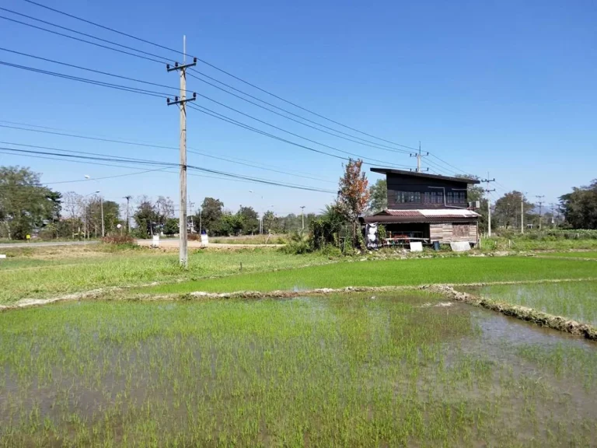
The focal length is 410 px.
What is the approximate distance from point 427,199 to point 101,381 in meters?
33.2

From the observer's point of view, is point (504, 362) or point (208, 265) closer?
point (504, 362)

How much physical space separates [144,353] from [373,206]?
223ft

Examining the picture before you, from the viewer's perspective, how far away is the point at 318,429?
451 centimetres

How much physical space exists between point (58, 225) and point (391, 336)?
62034 millimetres

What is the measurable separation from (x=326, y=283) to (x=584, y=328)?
9.46 meters

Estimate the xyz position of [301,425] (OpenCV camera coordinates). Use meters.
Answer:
(0.03, 2.24, 4.56)

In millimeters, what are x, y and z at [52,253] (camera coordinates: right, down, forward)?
(-18988, 2310, 31750)

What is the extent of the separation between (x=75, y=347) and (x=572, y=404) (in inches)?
324

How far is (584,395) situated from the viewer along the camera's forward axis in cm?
529

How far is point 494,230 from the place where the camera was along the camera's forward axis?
60.4 metres

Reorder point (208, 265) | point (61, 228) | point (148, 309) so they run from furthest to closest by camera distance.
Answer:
point (61, 228) → point (208, 265) → point (148, 309)

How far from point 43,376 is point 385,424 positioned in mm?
5366

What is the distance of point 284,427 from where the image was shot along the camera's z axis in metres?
4.57

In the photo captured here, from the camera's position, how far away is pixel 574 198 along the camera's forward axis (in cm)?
6456

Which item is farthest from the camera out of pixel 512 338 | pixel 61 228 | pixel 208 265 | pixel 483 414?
pixel 61 228

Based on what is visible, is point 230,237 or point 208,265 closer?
point 208,265

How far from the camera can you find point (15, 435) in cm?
458

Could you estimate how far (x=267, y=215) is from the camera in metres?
72.6

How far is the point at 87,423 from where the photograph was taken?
482cm

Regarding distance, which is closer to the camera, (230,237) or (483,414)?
(483,414)

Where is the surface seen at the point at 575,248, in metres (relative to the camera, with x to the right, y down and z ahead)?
(24.19, 2.14, 35.91)

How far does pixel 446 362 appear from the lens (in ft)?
22.0
